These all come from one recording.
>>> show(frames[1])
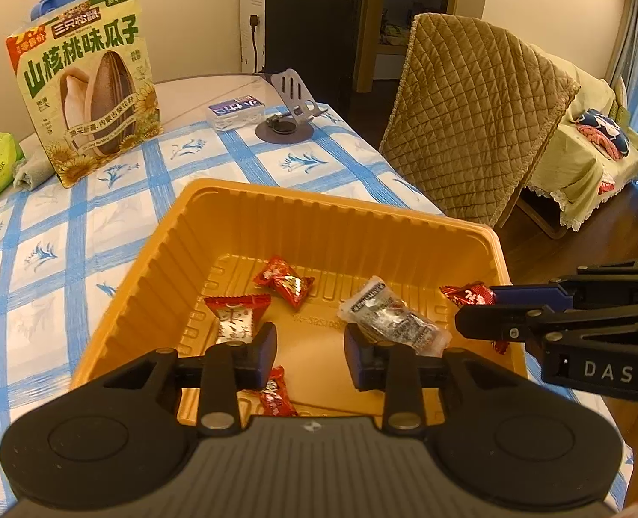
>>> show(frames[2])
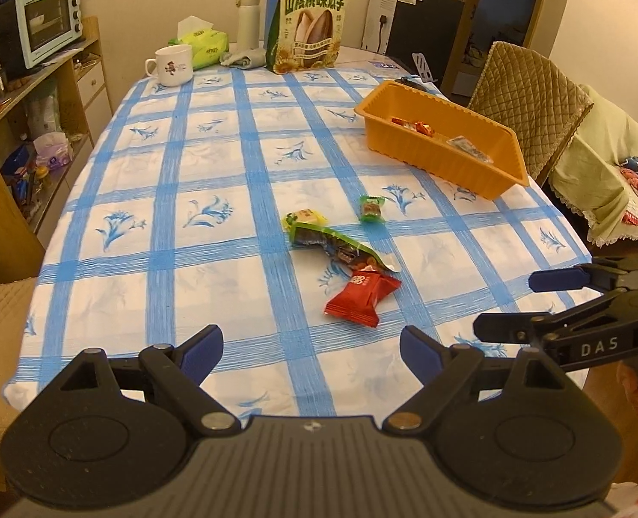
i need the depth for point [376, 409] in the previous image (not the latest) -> 210 mm.
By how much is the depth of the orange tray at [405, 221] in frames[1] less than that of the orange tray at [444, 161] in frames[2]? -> 166 mm.
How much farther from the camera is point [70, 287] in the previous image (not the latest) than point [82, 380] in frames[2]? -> 178 mm.
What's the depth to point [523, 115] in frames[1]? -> 509 mm.
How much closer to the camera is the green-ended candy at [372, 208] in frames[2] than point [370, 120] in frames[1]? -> 1783 mm.
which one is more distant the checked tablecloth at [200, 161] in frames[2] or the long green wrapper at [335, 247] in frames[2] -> The checked tablecloth.
